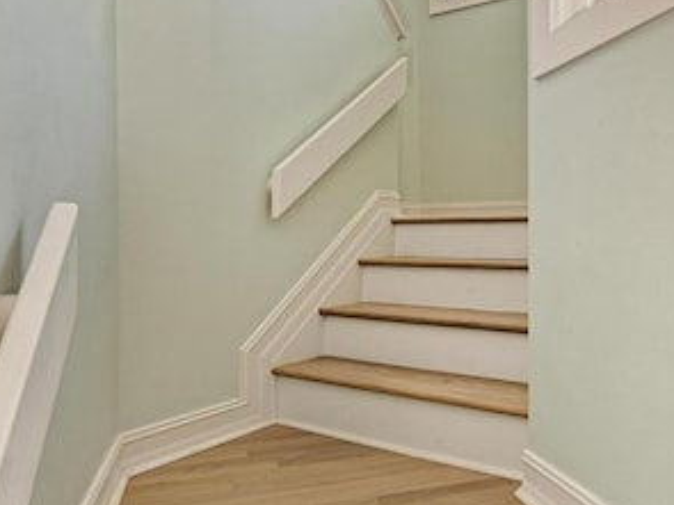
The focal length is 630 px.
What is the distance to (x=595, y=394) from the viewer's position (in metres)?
1.18

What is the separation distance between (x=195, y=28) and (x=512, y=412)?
137cm

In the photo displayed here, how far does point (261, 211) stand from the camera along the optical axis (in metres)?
2.09

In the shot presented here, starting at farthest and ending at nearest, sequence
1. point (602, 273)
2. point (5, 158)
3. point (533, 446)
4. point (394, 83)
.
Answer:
point (394, 83) > point (533, 446) > point (602, 273) > point (5, 158)

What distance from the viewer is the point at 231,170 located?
198 centimetres

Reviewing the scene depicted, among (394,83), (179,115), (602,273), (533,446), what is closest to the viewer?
(602,273)

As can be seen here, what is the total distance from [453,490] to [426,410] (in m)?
0.25

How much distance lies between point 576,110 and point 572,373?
545 millimetres

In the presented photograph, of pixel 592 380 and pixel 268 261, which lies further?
pixel 268 261

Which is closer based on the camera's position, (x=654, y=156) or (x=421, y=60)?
(x=654, y=156)

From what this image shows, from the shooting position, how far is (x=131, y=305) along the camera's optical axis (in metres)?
1.73

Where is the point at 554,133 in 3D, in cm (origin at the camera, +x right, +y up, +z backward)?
(49, 26, -135)

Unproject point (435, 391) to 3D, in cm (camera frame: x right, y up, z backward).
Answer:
(27, -38, -170)

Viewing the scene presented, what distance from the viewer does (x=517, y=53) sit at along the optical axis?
9.14ft

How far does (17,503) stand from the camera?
73cm

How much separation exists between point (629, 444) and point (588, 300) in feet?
0.92

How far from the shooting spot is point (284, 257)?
2169mm

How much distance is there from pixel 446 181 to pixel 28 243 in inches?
89.0

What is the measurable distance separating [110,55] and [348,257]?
110 centimetres

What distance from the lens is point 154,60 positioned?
1752mm

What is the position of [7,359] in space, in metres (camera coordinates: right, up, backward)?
(-0.35, -0.11, -0.73)

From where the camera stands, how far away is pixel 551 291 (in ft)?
4.47

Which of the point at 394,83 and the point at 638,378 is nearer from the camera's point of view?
the point at 638,378
